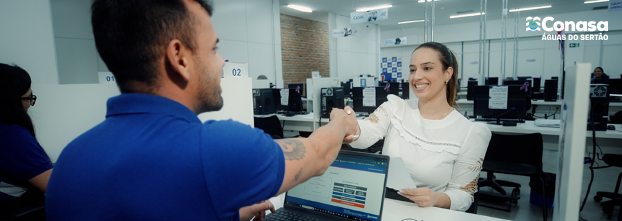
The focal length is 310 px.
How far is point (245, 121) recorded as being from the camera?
1.70 meters

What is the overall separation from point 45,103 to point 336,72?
10.5 meters

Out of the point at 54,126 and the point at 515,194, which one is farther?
the point at 515,194

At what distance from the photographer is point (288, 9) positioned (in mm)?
9875

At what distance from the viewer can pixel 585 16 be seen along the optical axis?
11.2 metres

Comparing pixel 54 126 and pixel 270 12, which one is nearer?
pixel 54 126

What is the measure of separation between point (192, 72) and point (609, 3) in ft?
30.5

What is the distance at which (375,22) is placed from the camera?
13.1 meters

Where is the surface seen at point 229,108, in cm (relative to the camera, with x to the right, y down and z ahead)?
(-43, -1, 162)

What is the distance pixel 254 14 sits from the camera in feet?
26.8

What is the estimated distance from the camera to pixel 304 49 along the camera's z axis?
36.6ft

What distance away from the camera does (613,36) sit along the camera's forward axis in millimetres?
10828

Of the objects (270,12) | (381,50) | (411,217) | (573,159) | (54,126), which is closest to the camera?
(573,159)

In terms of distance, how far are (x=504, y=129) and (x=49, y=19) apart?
4484 mm

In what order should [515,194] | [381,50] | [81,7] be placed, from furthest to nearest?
[381,50] → [81,7] → [515,194]

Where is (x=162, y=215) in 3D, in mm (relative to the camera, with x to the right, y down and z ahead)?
(-242, 171, 506)

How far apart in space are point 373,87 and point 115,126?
4196 mm

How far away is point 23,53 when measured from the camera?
222 cm

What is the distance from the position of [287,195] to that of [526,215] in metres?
2.76

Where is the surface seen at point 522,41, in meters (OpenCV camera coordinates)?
(8.48, -2.75, 12.38)

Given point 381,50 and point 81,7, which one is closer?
point 81,7

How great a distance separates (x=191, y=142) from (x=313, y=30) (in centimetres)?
1154

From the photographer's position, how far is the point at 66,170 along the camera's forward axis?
0.54 meters
